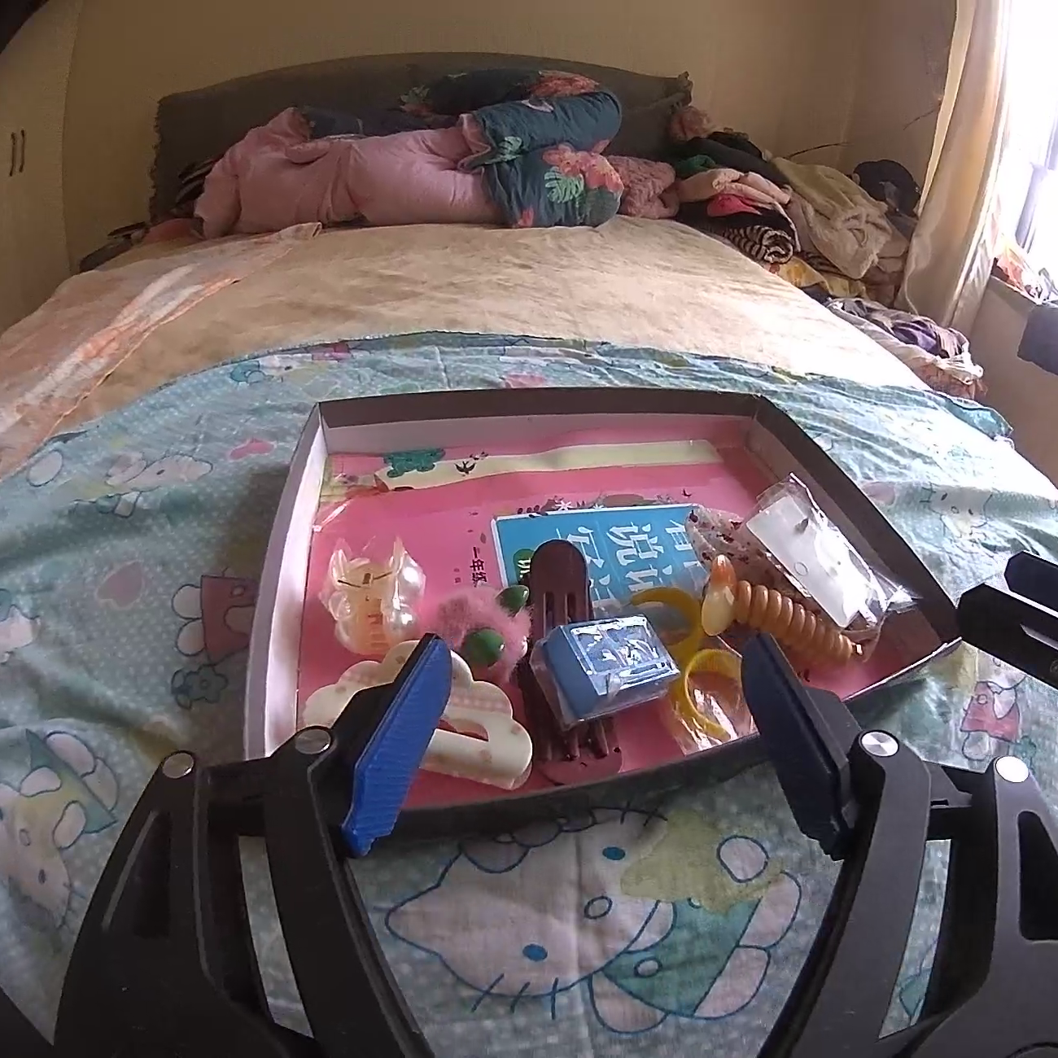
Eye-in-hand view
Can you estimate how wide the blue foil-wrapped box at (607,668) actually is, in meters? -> approximately 0.033 m
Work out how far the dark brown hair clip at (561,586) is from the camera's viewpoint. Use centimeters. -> approximately 20.2 cm
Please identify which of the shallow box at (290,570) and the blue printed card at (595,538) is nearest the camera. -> the shallow box
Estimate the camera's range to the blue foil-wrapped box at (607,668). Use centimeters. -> approximately 15.9 cm
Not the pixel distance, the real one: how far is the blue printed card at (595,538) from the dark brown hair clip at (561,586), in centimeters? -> approximately 5.6 cm
